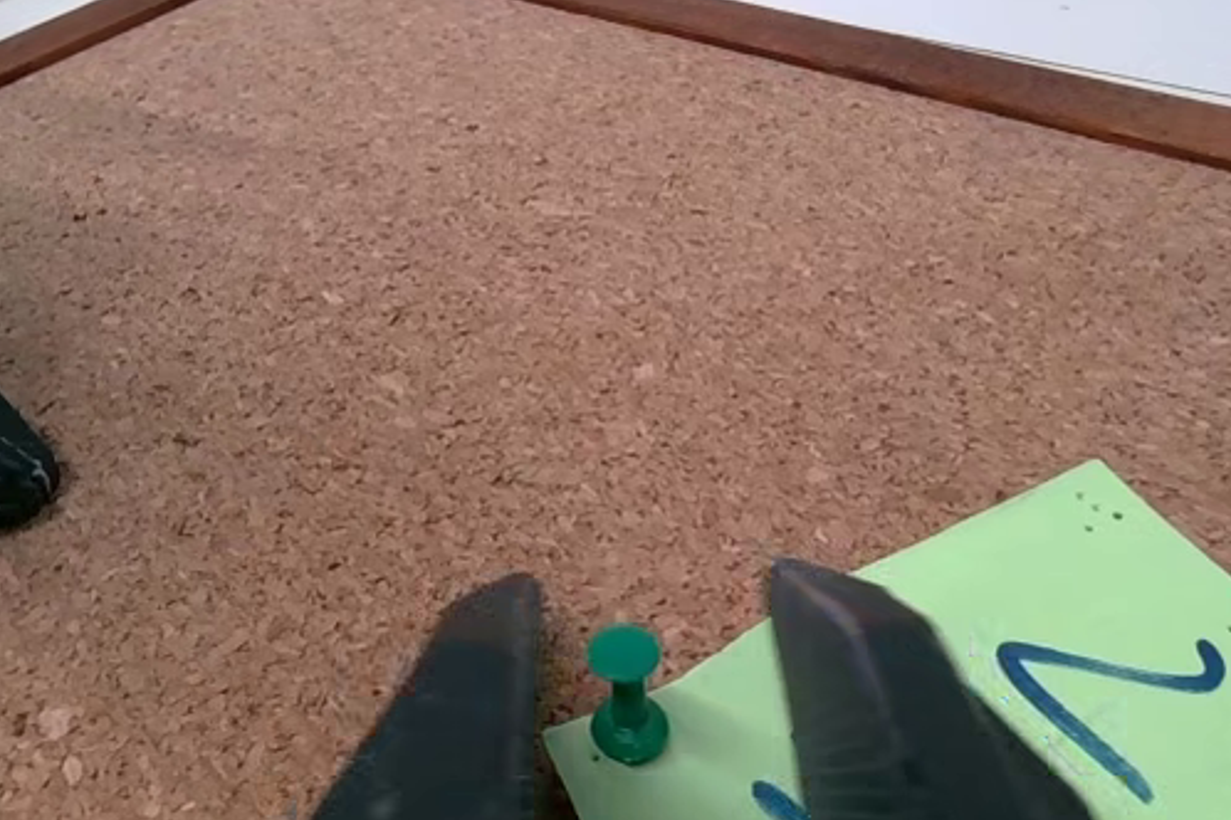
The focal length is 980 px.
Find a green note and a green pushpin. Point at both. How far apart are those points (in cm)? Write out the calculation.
Green note: pixel (1192, 784), depth ~ 9.3 cm
Green pushpin: pixel (624, 692), depth ~ 9.3 cm
Difference across the image ~ 5.6 cm
Depth difference = 9.3 - 9.3 = 0.0 cm
Distance = sqrt(difference across the image**2 + depth difference**2) = sqrt(5.6**2 + 0.0**2) = 5.6 cm
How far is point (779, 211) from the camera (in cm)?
16.5
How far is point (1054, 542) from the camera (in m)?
0.113
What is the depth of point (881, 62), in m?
0.195
